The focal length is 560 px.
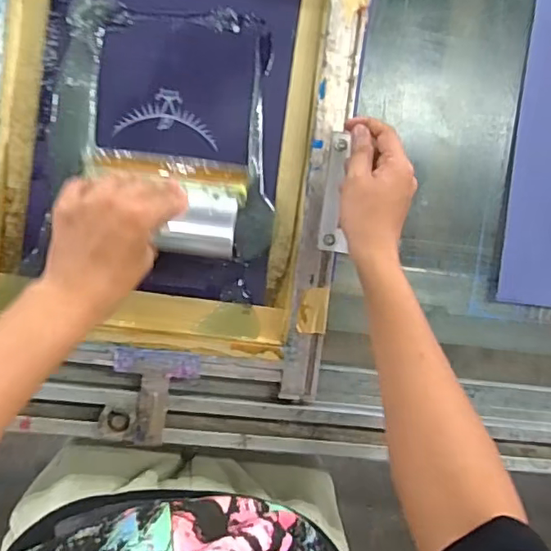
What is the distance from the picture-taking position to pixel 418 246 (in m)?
0.625

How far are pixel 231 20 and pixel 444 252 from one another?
33.9cm

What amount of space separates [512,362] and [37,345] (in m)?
1.321

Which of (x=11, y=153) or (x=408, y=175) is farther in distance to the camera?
(x=11, y=153)

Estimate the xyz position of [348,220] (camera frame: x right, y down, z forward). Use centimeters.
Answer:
(6.7, -5.0, 50.3)

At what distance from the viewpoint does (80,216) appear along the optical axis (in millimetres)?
446

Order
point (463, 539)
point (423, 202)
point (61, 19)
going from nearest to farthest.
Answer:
point (463, 539), point (61, 19), point (423, 202)

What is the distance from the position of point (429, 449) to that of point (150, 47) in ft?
1.520

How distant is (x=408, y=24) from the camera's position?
604 millimetres

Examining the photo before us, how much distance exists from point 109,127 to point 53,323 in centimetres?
24.7

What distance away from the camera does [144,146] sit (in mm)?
581

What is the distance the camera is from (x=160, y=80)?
574 millimetres

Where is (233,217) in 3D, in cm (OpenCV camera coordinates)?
(-3.9, -5.6, 53.4)

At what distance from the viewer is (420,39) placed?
0.612 metres

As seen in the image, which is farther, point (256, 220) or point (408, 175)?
point (256, 220)

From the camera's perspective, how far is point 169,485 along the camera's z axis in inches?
23.35

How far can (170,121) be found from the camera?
22.82 inches

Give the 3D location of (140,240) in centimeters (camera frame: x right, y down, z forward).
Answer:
(-10.9, -2.9, 45.6)

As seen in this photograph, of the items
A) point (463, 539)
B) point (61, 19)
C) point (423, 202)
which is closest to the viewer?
point (463, 539)

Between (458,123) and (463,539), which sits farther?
(458,123)

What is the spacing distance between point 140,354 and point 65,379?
8.8cm

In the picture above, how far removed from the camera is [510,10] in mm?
614

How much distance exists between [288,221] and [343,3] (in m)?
0.227
